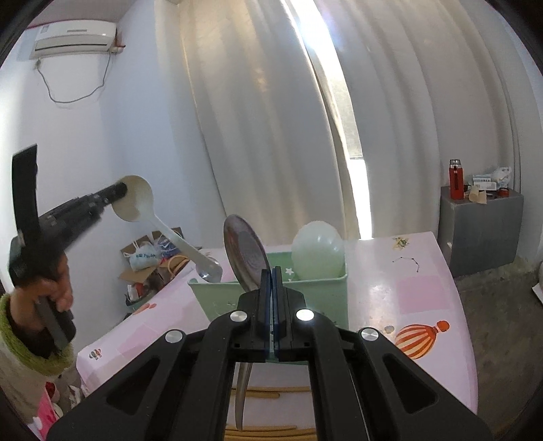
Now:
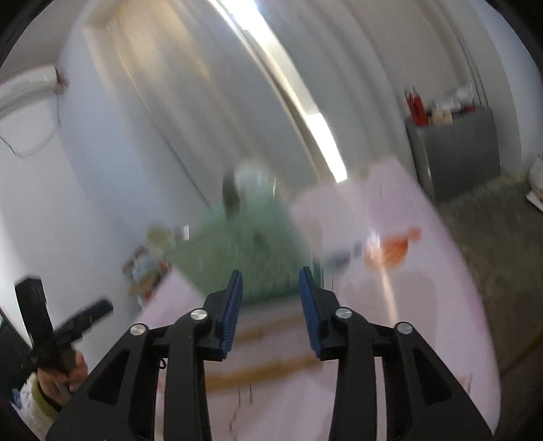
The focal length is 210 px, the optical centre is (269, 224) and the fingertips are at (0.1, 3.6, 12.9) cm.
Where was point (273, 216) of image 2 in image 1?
[337, 292]
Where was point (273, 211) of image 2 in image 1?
[338, 285]
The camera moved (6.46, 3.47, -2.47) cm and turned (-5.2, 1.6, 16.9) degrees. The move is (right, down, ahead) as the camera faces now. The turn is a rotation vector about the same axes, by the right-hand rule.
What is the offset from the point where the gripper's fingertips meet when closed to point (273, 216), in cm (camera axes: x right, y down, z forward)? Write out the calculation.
Same point in image 1: (337, 292)
Lens distortion: too large to triangulate
Estimated depth ≈ 20.2 cm
Right of the camera = (x − centre x) × depth ÷ focal length = (273 − 269) × 20.2 ÷ 210 = 0.4 cm
Down from the camera = (y − centre y) × depth ÷ focal length = (216 − 224) × 20.2 ÷ 210 = -0.8 cm
From the fingertips = (right, down, depth) − fingertips = (0.4, -0.8, 20.2) − (0.1, 3.6, 12.9) = (0.3, -4.4, 7.3) cm
If I closed now, would that point be between the fingertips? no
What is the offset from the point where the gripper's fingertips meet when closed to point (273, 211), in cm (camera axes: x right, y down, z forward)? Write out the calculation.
Same point in image 1: (338, 285)
Lens distortion: too large to triangulate
Estimated depth ≈ 20.0 cm
Right of the camera = (x − centre x) × depth ÷ focal length = (273 − 269) × 20.0 ÷ 210 = 0.4 cm
Down from the camera = (y − centre y) × depth ÷ focal length = (211 − 224) × 20.0 ÷ 210 = -1.2 cm
From the fingertips = (right, down, depth) − fingertips = (0.4, -1.2, 20.0) − (0.1, 3.6, 12.9) = (0.3, -4.8, 7.1) cm
If I closed now, would that point be between the fingertips? no
